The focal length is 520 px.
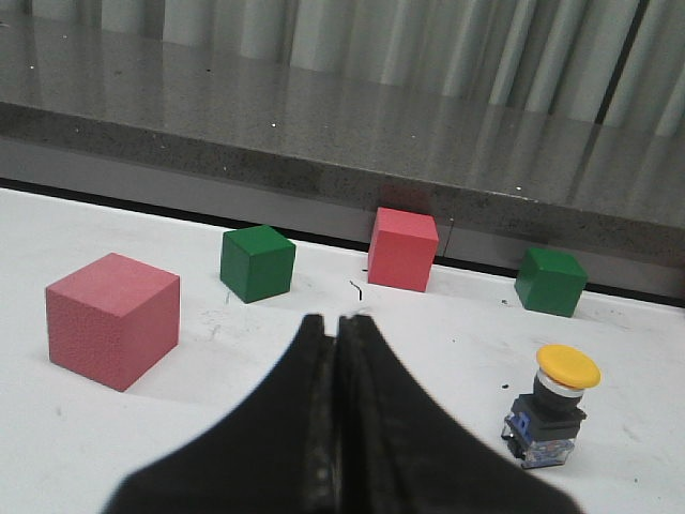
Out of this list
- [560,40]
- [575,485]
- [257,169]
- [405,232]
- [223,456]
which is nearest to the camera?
[223,456]

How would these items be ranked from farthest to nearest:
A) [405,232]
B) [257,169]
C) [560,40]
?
[560,40] → [257,169] → [405,232]

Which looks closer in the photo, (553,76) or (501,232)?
(501,232)

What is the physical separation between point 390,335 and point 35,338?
269mm

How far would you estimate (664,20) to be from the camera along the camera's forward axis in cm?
107.9

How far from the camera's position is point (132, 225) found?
55.3 cm

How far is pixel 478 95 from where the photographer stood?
116.3cm

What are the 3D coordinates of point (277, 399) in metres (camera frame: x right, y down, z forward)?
(-0.010, 0.026, 0.082)

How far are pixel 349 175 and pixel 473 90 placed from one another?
0.717 meters

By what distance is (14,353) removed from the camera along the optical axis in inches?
14.08

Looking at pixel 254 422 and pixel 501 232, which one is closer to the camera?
pixel 254 422

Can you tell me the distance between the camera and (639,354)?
0.494 metres

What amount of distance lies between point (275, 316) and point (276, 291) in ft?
0.105

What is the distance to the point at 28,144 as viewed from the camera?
1.858 feet

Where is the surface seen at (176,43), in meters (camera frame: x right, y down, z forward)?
(-0.355, -0.403, 1.123)

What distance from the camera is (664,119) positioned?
113.8 centimetres

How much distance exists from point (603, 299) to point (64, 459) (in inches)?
20.98

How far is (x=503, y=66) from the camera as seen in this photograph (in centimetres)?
111.3

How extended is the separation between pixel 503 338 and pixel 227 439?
447 millimetres

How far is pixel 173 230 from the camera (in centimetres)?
55.9

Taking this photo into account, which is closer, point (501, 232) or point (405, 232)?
point (405, 232)

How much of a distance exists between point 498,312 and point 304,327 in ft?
1.452

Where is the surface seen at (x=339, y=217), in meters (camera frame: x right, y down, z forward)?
(-0.004, -0.017, 0.582)
